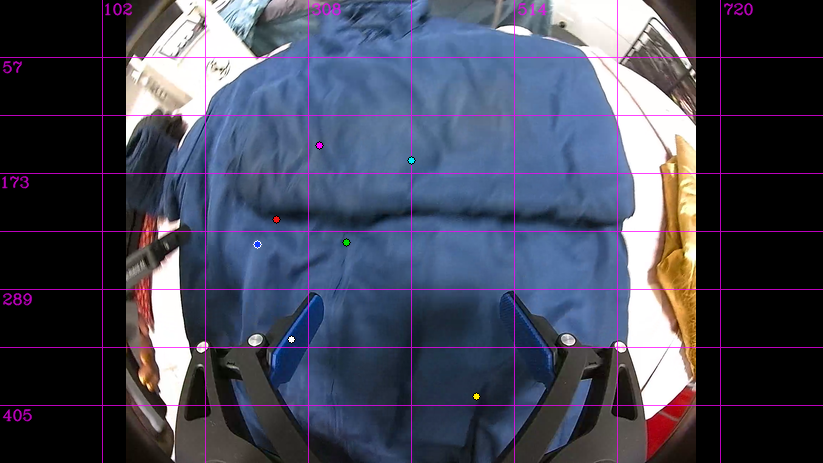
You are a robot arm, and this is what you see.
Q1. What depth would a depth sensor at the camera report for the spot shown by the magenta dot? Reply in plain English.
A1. It's 15.9cm away.

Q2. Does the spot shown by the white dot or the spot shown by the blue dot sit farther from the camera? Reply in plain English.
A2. The spot shown by the blue dot is more distant.

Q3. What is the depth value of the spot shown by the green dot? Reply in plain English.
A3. About 17.8cm from the camera.

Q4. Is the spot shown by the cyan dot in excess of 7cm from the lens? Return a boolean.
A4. true

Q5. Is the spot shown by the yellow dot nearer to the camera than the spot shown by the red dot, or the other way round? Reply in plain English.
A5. The spot shown by the yellow dot is closest.

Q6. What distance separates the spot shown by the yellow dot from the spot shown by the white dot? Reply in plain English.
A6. That's roughly 13.1cm.

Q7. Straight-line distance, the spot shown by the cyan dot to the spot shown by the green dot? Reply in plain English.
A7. Estimated: 8.5cm.

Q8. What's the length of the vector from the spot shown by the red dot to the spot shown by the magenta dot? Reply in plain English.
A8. I'd say 8.1cm.

